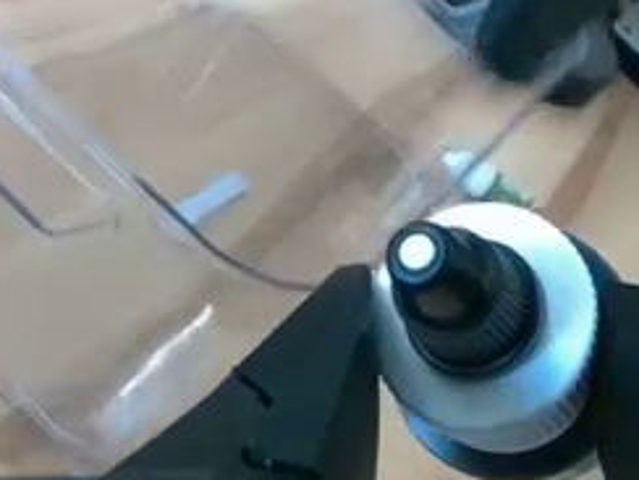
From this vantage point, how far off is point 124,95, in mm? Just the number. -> 347
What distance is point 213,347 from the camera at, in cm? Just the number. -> 29
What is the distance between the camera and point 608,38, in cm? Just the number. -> 63
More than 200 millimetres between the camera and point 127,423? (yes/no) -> Yes.
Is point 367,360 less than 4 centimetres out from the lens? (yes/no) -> No.
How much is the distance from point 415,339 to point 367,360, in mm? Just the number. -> 8
